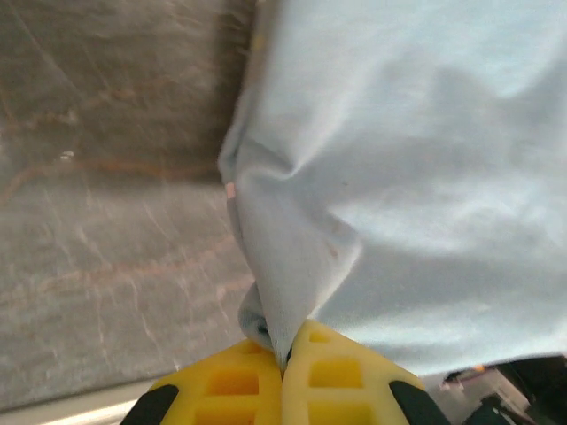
Where along the depth axis is the surface at (346,328), counting from the camera (centimetres)? No need to be exact. Reply in plain English.
16 centimetres from the camera.

The surface at (427,157) — depth (centimetres)? No need to be exact. Reply in plain English.
15 centimetres from the camera.

Roughly how much farther back than the surface at (63,384) is the surface at (187,355) (centimetres)? No need to be exact. Reply in plain English.
3 centimetres farther.

Depth-wise, the surface at (137,119) or the t-shirt @ (390,178): which comes first? Reply in plain English.
The surface at (137,119) sits closer.

What's the spatial distance between the surface at (137,119) and the t-shirt @ (390,178) (centimetres)? No need to be exact. Reply in plain English.
10 centimetres or so.

What's the camera depth reading for the surface at (246,220) (centimetres)? No need to be exact. Reply in plain English.
Looks like 10 centimetres.

Depth of the surface at (401,136) from the viewer (centimetres)? No need to be exact. Reply in plain English.
Roughly 14 centimetres from the viewpoint.

